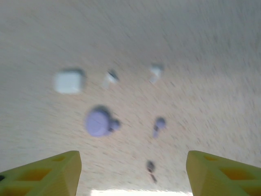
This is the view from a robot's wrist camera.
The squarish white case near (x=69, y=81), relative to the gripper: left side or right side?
Left.
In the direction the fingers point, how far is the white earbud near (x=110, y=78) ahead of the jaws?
21.1 centimetres.
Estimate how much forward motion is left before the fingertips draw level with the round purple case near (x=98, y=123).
16.4 centimetres.
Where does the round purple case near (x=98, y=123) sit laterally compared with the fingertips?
5.9 centimetres to the left.
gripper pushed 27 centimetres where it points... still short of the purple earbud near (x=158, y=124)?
No.
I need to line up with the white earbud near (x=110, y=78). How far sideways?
4.0 centimetres to the left.
